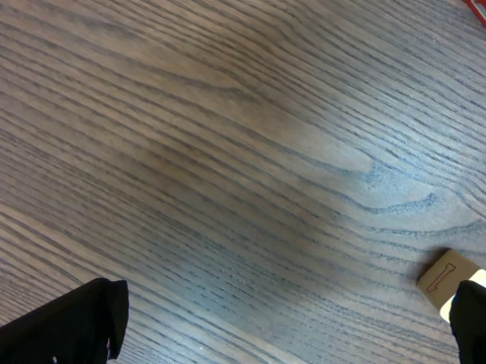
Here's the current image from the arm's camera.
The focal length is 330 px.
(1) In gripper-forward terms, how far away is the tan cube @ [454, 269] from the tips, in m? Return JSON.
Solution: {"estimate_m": 0.058}
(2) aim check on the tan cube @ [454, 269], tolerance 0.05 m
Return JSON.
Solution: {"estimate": false}
